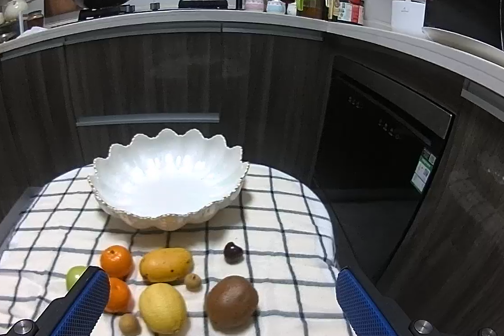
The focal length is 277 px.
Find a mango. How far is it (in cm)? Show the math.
Position in the image: (167, 265)
Edge pixels: (138, 266), (194, 266)
Span in the image = 194 - 138 = 56 px
True span: about 7.6 cm
Distance from the camera = focal length * true span / span in the image = 277 * 7.6 / 56 = 37.6 cm
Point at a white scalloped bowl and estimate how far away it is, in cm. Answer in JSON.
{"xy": [169, 184], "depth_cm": 54.3}
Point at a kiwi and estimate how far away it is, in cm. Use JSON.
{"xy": [231, 302], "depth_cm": 28.9}
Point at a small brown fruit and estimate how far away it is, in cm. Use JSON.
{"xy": [129, 324], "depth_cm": 28.0}
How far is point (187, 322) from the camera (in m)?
0.309
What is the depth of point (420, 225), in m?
0.460
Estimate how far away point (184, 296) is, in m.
0.343
